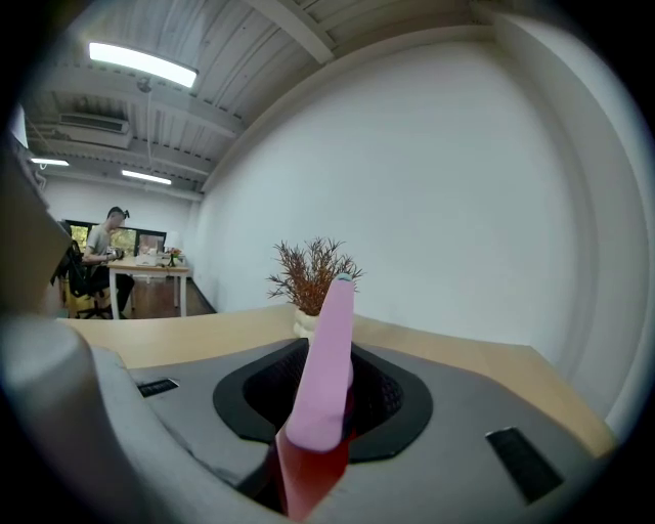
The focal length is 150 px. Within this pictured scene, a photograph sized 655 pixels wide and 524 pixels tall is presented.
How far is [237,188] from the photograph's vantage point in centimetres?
182.8

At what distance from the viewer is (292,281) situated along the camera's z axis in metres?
0.399

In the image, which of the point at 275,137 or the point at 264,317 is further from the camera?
the point at 275,137

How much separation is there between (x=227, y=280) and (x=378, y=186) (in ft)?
6.879

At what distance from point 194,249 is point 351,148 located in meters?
5.009

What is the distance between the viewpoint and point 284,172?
1.185 meters

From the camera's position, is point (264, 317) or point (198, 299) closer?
point (264, 317)

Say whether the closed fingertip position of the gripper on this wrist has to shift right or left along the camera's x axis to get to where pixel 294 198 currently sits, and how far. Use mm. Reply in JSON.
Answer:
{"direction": "left", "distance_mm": 241}

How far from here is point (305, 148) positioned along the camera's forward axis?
1.042 meters

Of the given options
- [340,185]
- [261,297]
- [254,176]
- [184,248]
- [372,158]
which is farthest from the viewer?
[184,248]

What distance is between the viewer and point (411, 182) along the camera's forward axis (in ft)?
1.955

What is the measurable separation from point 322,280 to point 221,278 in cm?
232.6

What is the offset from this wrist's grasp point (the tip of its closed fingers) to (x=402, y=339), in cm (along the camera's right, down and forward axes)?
(26.1, 21.6, 35.7)

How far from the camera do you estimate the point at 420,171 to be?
0.574m

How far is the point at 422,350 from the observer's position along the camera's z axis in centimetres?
38.7

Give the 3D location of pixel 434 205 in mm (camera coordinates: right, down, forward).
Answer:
(434, -225, 540)

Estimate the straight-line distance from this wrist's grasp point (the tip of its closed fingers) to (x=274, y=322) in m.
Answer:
0.482

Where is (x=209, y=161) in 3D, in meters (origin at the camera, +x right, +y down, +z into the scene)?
(-3.179, -2.654, 3.105)

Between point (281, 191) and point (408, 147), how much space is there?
0.958 metres

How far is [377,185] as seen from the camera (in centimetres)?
69.5

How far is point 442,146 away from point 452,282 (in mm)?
602

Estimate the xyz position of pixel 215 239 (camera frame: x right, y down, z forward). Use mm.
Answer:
(-1962, -353, 2334)

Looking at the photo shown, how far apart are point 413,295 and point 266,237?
3.825 ft

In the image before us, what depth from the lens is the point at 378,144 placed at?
69.3 centimetres

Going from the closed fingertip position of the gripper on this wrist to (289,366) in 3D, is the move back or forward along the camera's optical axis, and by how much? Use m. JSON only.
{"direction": "back", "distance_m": 0.028}

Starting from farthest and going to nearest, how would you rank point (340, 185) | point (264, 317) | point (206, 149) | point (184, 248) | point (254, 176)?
point (184, 248) > point (206, 149) > point (254, 176) > point (340, 185) > point (264, 317)
